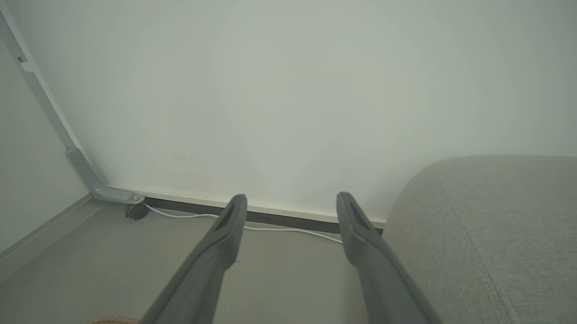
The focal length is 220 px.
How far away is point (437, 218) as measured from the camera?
0.250 metres

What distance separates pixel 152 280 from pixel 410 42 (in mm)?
766

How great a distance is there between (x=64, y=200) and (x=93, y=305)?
1.332ft

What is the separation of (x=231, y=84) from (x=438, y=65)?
40.4 centimetres

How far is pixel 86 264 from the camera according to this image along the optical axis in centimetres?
61.3

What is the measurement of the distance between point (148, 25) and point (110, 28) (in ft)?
0.358

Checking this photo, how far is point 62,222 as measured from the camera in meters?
0.708

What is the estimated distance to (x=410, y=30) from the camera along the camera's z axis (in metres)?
0.361

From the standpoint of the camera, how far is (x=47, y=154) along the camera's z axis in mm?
648

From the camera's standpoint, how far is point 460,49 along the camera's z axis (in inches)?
14.01

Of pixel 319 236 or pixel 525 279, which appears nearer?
pixel 525 279

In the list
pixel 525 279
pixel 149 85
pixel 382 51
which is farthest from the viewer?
pixel 149 85

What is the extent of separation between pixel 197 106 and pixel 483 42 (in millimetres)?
576

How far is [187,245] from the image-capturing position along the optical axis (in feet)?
2.138

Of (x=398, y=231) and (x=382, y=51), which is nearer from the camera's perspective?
(x=398, y=231)

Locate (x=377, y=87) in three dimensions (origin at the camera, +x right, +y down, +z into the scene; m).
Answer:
(0.173, -0.173, 0.423)

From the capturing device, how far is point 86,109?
642 mm

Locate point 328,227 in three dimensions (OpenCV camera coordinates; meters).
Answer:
(0.121, 0.144, 0.655)

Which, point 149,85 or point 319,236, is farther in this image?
point 319,236

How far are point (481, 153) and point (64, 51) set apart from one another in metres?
1.018

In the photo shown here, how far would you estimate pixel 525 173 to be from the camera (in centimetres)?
24.3

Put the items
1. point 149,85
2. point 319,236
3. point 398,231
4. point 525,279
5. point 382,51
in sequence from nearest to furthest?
1. point 525,279
2. point 398,231
3. point 382,51
4. point 149,85
5. point 319,236

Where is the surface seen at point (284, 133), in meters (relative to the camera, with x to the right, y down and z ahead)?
(-0.007, -0.107, 0.529)
